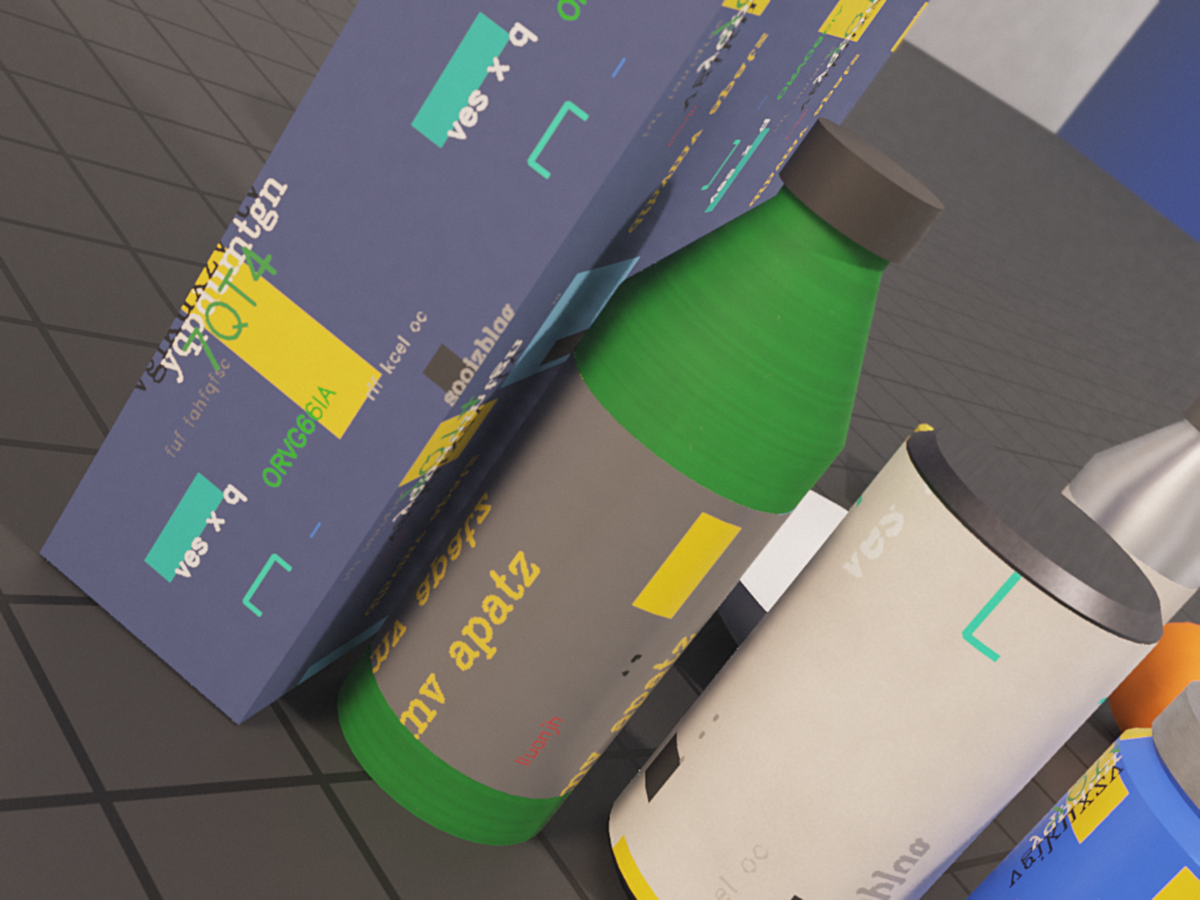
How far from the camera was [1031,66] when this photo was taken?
4963 millimetres

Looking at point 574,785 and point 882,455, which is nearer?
point 574,785

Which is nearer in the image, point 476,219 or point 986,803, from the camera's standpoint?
point 476,219

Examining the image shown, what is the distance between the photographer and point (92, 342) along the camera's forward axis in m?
0.420

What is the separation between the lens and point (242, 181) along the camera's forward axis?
1.899 feet

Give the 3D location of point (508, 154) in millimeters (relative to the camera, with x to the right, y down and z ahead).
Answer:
(-16, -53, 284)

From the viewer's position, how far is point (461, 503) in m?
0.366

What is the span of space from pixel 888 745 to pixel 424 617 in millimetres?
99

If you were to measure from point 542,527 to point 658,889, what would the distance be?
9.0 centimetres

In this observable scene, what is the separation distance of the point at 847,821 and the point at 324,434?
5.21 inches

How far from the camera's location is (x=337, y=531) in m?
0.310

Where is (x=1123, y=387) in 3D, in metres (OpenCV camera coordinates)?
(0.479, -0.057, 1.460)

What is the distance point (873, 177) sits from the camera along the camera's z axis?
29.4 cm

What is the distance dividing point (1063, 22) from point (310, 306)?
5.001 metres

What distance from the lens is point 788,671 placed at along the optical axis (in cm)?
33.4

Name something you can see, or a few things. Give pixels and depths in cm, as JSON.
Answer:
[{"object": "bottle", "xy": [632, 499], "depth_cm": 30.7}]

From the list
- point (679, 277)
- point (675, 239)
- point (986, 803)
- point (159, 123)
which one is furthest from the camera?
point (159, 123)

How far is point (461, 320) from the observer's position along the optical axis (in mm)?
293
